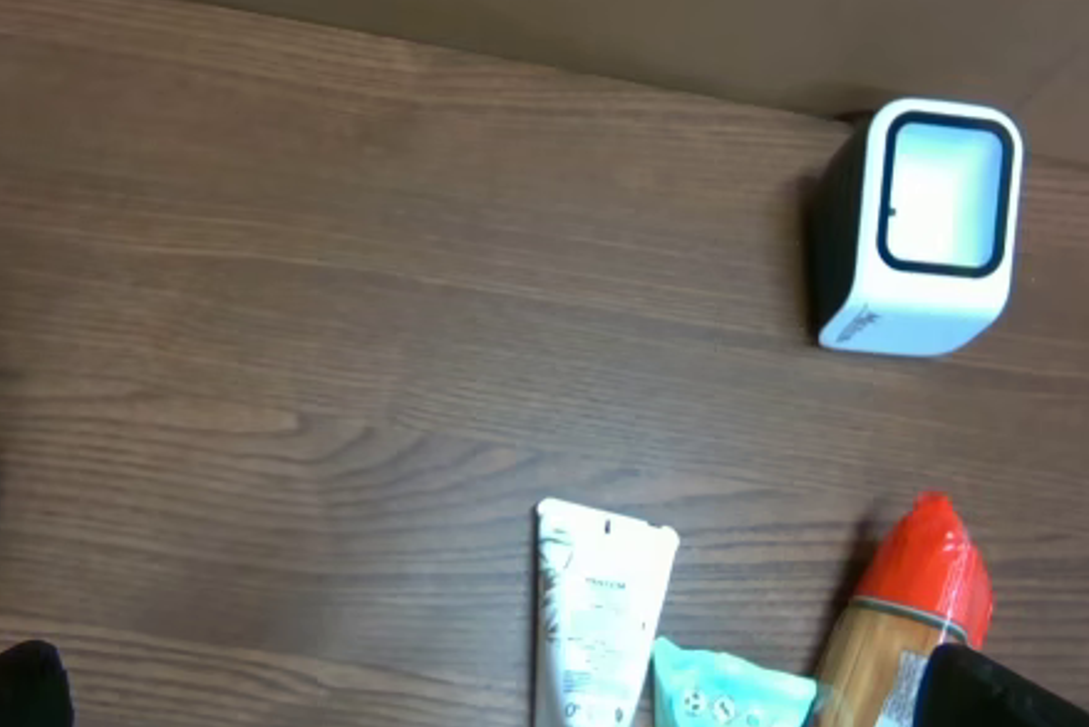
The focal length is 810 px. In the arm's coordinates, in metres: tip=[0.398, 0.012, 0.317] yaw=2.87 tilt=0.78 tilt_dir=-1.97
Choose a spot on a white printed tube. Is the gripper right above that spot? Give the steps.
White printed tube: pixel (606, 554)
Spot straight below the gripper: (393, 672)
Offset right in the picture ≈ 0.106 m
Offset up in the picture ≈ 0.059 m
Picture right, in the arm's axes = (cos(yaw), sin(yaw)) = (cos(2.87), sin(2.87)) = (-0.963, 0.268)
Picture up, in the arm's axes = (-sin(yaw), cos(yaw)) = (-0.268, -0.963)
Move = offset right × picture right + offset up × picture up = 0.106 × (-0.963, 0.268) + 0.059 × (-0.268, -0.963) = (-0.118, -0.028) m
New position = tip + move = (0.398, 0.012) + (-0.118, -0.028) = (0.280, -0.016) m
Distance to move = √((-0.118)² + (-0.028)²) = 0.121 m
Lined up (within 0.02 m)? 0.121 ≥ 0.02, so no
